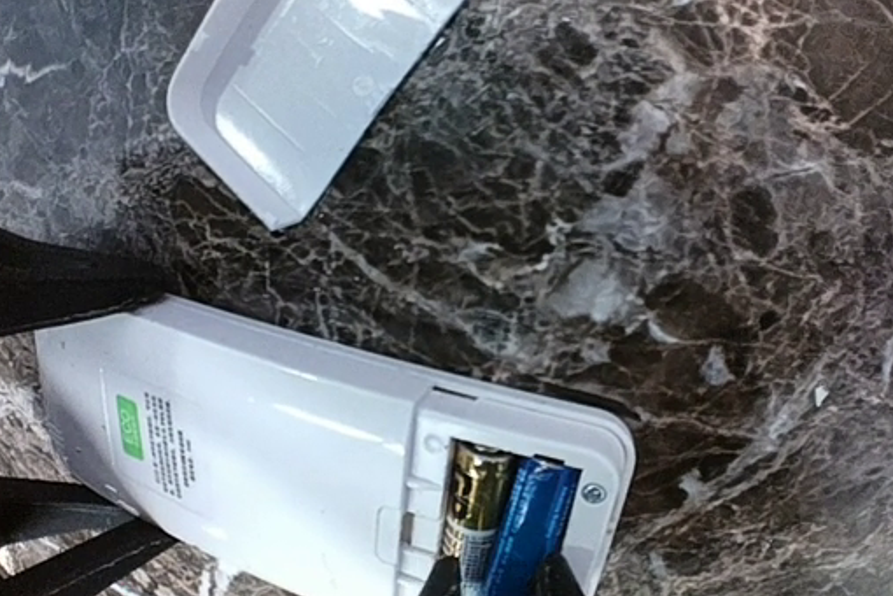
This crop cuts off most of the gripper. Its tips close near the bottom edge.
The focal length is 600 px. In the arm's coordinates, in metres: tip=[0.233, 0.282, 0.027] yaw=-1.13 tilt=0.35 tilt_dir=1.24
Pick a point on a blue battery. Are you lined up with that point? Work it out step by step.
Blue battery: pixel (541, 496)
Going straight down, the gripper lands at: (521, 524)
Gap right in the image ~ 0.007 m
Gap up in the image ~ 0.017 m
Image right, in the arm's axes = (cos(yaw), sin(yaw)) = (cos(-1.13), sin(-1.13)) = (0.427, -0.904)
Image up, in the arm's axes = (-sin(yaw), cos(yaw)) = (0.904, 0.427)
Move = gap right * image right + gap up * image up = 0.007 * (0.427, -0.904) + 0.017 * (0.904, 0.427) = (0.018, 0.001) m
Target = tip + move = (0.233, 0.282) + (0.018, 0.001) = (0.251, 0.283) m
Distance to move = sqrt(0.018**2 + 0.001**2) = 0.018 m
Lined up (within 0.02 m)? 0.018 < 0.02, so yes
